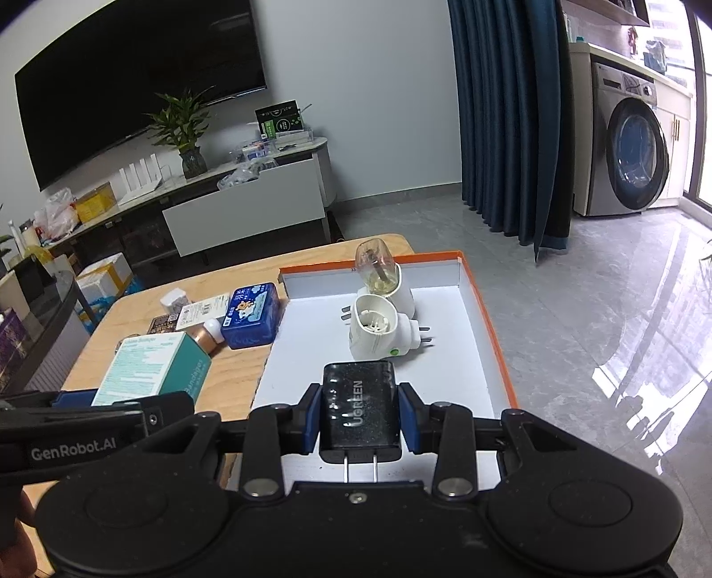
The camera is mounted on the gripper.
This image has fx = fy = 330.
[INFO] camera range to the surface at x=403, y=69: 1263 millimetres.
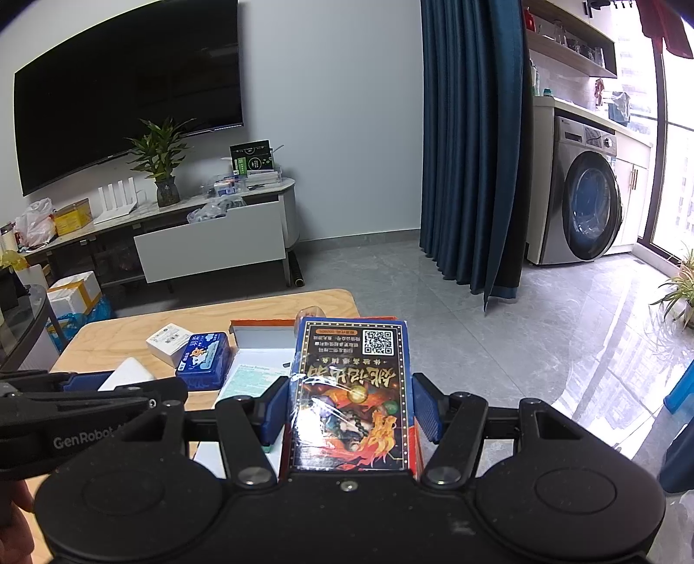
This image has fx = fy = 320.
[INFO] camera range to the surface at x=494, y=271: 1095 millimetres.
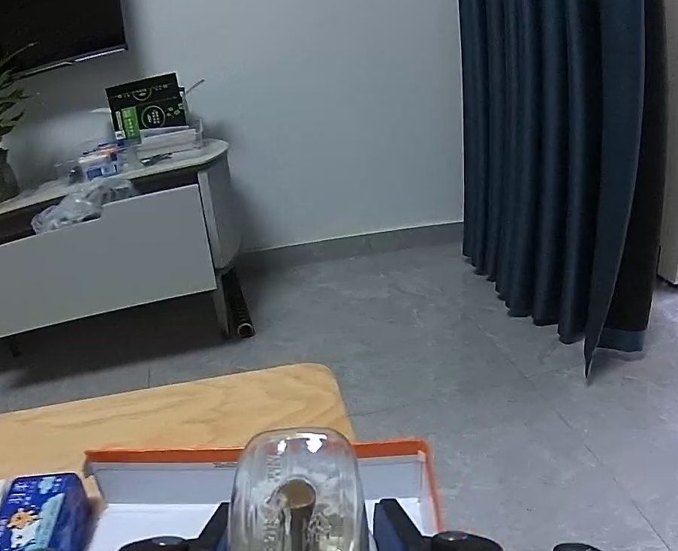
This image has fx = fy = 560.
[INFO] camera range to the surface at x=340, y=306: 1478 millimetres.
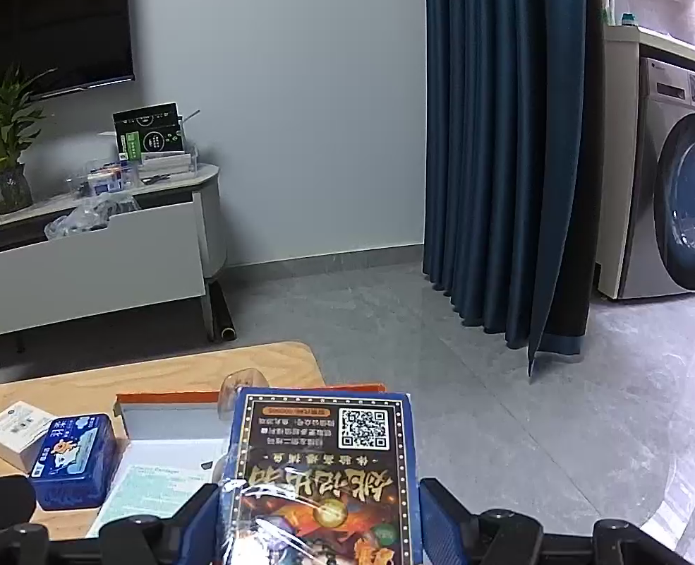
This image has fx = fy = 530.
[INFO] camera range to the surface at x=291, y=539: 116 millimetres.
